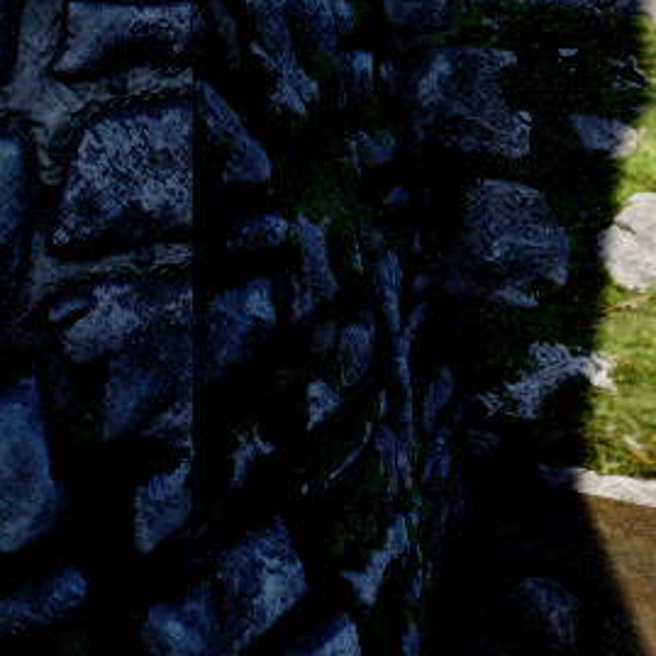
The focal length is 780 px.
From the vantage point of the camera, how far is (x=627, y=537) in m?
4.50

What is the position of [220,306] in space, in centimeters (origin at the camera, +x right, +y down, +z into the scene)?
(-31, -7, 224)

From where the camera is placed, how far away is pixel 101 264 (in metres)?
1.79

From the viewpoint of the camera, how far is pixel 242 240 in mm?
2329

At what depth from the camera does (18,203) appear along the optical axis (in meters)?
1.62

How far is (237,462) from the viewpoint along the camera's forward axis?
2342 millimetres

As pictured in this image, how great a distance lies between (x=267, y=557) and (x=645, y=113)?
280 cm

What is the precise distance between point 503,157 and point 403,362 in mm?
1354

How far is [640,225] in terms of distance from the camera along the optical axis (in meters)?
4.17

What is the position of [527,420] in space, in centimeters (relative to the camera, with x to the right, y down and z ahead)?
(99, 43, 470)

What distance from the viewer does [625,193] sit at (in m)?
4.12

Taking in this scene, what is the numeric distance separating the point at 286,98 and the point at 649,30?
211 cm

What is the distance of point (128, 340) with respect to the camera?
1.91 meters

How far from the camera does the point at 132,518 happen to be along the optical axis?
1.97 m

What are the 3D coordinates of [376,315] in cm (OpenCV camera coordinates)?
(16, -7, 322)

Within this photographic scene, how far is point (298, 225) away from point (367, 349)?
2.11 ft
